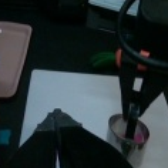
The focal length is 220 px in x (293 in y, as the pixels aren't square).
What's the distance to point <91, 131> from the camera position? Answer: about 38.7 centimeters
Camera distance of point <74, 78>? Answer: about 46.3 centimeters
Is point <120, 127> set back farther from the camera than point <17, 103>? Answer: no
